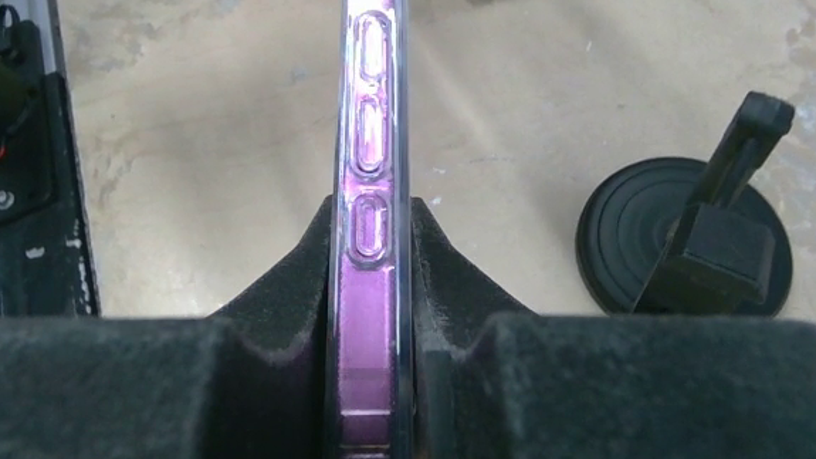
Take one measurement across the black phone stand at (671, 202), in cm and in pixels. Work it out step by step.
True span ≈ 9.9 cm
Endpoints: (587, 202), (768, 204)
Span in pixels = √((768 - 587)² + (204 - 202)²) = 181 px
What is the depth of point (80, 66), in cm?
52.2
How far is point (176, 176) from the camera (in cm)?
44.7
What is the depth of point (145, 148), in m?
0.464
